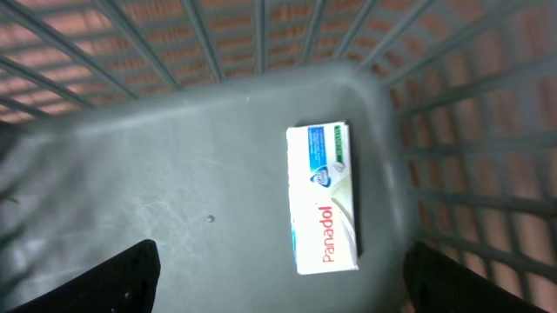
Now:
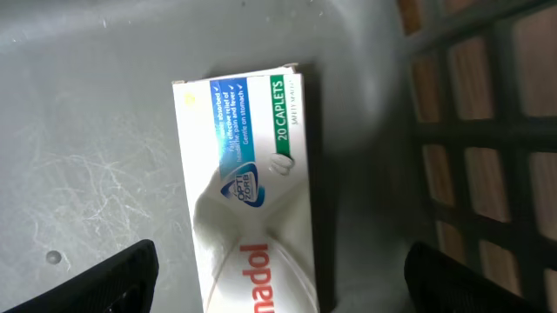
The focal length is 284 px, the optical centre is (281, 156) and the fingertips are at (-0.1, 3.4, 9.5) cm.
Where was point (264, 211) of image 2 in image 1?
[330, 189]
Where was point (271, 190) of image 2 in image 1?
[334, 179]
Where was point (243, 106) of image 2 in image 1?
[321, 139]
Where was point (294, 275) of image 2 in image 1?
[344, 223]
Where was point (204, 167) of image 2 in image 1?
[301, 167]
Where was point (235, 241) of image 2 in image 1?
[315, 204]
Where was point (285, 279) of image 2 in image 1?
[340, 225]
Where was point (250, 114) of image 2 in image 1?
[324, 143]
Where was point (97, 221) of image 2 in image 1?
[234, 200]
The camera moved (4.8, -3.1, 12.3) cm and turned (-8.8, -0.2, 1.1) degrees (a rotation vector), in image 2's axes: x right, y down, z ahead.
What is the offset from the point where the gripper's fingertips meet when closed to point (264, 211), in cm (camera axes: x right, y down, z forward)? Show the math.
Same point in image 1: (330, 189)
Lens distortion: small
With the camera's turn undone = (330, 189) rotated by (8.8, 0.2, -1.1) degrees = (331, 144)
Disparity in x = 331 - 264 = 67 px
Pixels from centre = 331 - 281 = 50 px
Depth = (focal length * move right - pixels from centre * move ahead) / disparity = (284 * 4.8 - 50 * 12.3) / 67 = (1363.2 - 615) / 67 = 748.2 / 67 = 11.2 cm
Right of the camera = (x - centre x) * depth / focal length = (264 - 281) * 11.2 / 284 = -0.7 cm
Down from the camera = (y - centre y) * depth / focal length = (211 - 156) * 11.2 / 284 = 2.2 cm
Offset = (right, down, depth) - fingertips = (-0.7, 2.2, 11.2) - (-0.1, 3.4, 9.5) = (-0.6, -1.2, 1.7) cm
Would the fingertips close on that exact spot? no
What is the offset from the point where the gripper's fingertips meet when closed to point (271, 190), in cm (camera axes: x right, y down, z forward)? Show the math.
Same point in image 1: (334, 179)
Lens distortion: small
With the camera's turn undone = (334, 179) rotated by (8.8, 0.2, -1.1) degrees = (335, 134)
Disparity in x = 335 - 271 = 64 px
Pixels from centre = 335 - 281 = 54 px
Depth = (focal length * move right - pixels from centre * move ahead) / disparity = (284 * 4.8 - 54 * 12.3) / 64 = (1363.2 - 664.2) / 64 = 699 / 64 = 10.9 cm
Right of the camera = (x - centre x) * depth / focal length = (271 - 281) * 10.9 / 284 = -0.4 cm
Down from the camera = (y - centre y) * depth / focal length = (190 - 156) * 10.9 / 284 = 1.3 cm
Offset = (right, down, depth) - fingertips = (-0.4, 1.3, 10.9) - (-0.1, 3.4, 9.5) = (-0.3, -2.1, 1.4) cm
Would the fingertips close on that exact spot? no
